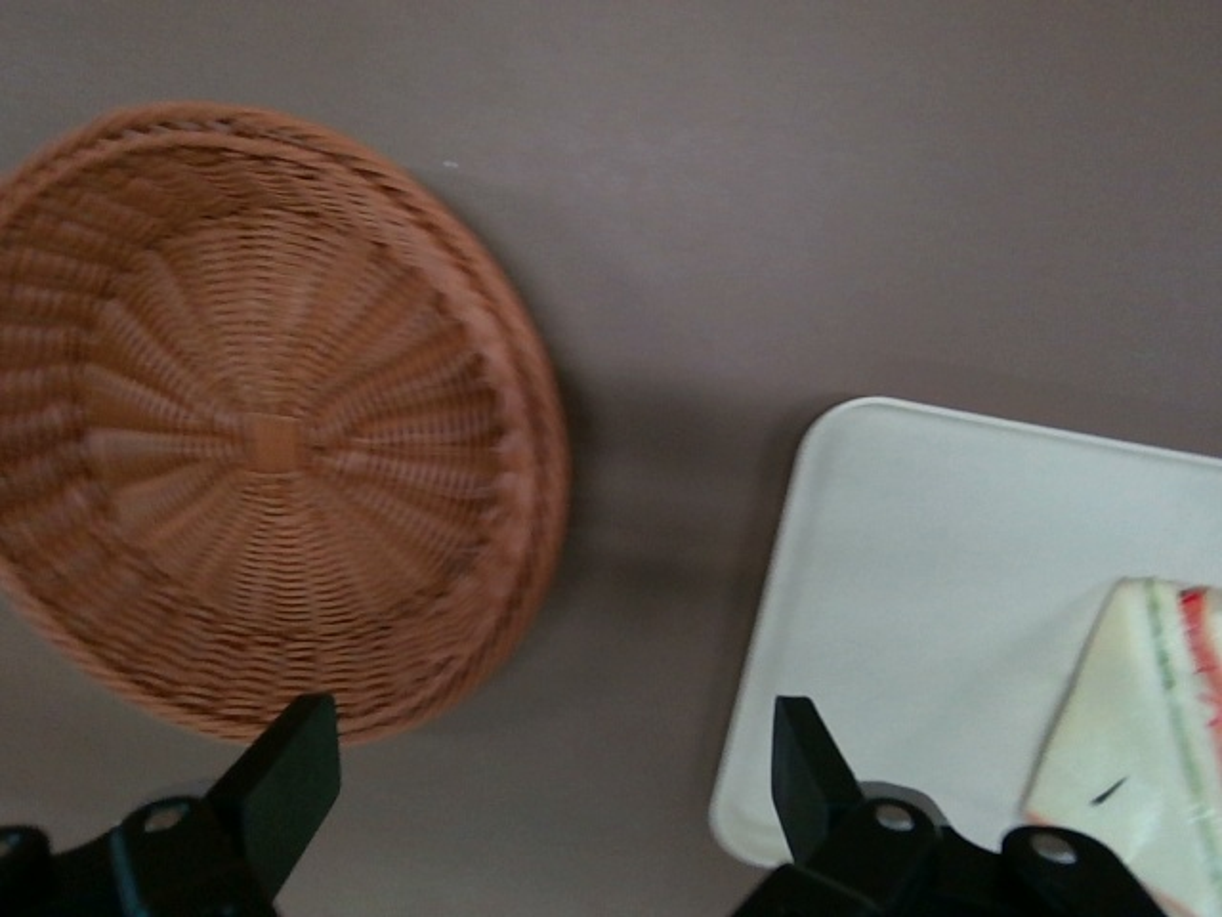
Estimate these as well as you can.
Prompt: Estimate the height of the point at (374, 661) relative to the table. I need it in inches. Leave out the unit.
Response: 1.0

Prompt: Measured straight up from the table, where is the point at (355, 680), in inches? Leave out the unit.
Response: 1.2

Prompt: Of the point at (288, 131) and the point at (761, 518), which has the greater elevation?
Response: point at (288, 131)

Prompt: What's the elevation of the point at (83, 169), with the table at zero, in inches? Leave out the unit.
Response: 2.1

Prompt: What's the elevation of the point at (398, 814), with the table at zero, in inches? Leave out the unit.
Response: 0.0

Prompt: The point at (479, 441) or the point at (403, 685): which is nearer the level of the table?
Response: point at (479, 441)

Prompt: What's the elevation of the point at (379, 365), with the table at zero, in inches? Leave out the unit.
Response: 0.6

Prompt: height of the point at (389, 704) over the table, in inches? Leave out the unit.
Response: 1.9

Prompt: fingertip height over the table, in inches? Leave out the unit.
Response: 8.4

